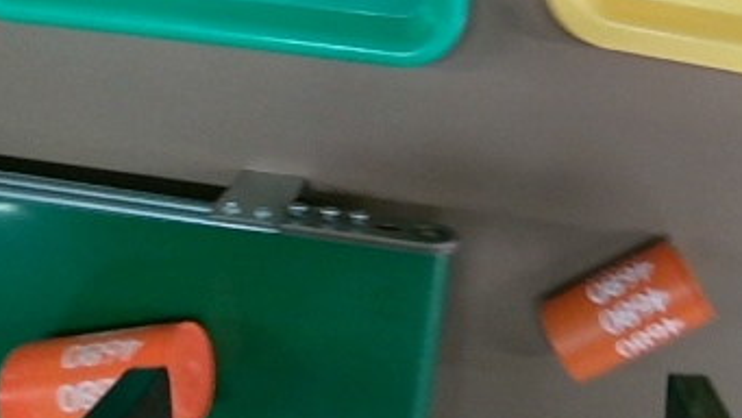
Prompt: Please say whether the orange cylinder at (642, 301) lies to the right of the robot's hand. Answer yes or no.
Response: Yes

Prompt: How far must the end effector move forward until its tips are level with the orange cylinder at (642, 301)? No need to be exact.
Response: Looks like 25 centimeters.

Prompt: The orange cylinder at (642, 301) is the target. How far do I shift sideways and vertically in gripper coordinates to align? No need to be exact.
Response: It's 9 centimeters right and 8 centimeters down.

